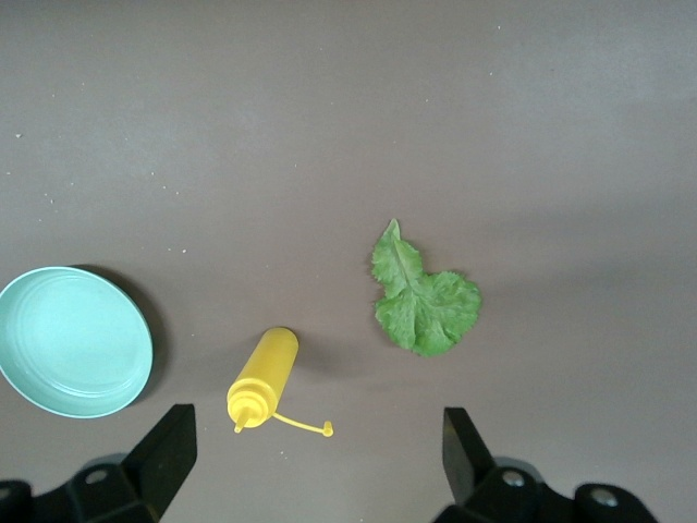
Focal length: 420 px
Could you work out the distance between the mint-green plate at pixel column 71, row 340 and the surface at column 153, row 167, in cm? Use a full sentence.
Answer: Taking depth into account, the mint-green plate at pixel column 71, row 340 and the surface at column 153, row 167 are 24.8 centimetres apart.
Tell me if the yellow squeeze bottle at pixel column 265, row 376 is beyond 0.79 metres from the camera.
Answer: nope
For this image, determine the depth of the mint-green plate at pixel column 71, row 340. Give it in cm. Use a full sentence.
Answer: Looking through the camera, the mint-green plate at pixel column 71, row 340 is about 52.8 centimetres away.
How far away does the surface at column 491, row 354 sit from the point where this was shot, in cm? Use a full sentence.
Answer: The z-distance from the camera to the surface at column 491, row 354 is 52.5 centimetres.
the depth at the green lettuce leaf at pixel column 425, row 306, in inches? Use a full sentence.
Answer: The green lettuce leaf at pixel column 425, row 306 appears at a camera distance of 19.7 inches.
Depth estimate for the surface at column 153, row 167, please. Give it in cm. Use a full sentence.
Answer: Looking through the camera, the surface at column 153, row 167 is about 48.1 centimetres away.
